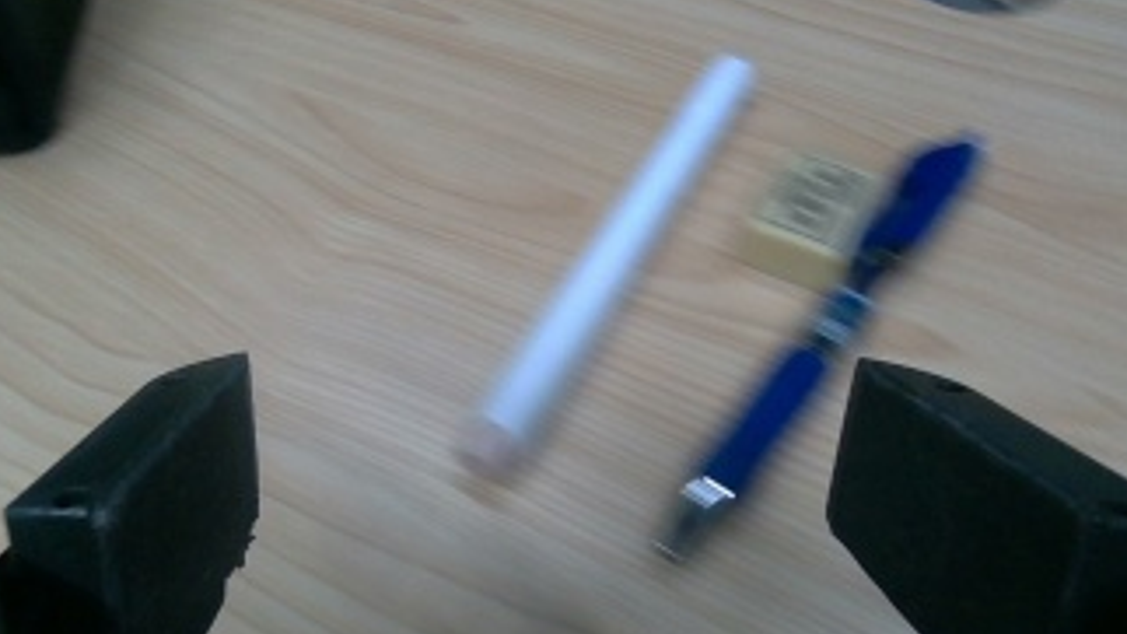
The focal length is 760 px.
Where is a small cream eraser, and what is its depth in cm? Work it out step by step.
Pixel: (806, 225)
Opposite edges: (766, 200), (856, 240)
Span in the image = sqrt((856 - 766)**2 + (240 - 200)**2) = 98 px
Actual span ~ 2.2 cm
Depth = focal length * actual span / span in the image = 760 * 2.2 / 98 = 17.1 cm
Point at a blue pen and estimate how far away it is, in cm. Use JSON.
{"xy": [936, 176], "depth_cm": 19.0}
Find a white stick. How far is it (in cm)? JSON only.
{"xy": [498, 443], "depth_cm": 15.2}
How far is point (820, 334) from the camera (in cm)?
16.9
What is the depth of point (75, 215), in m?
0.206
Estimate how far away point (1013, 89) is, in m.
0.219
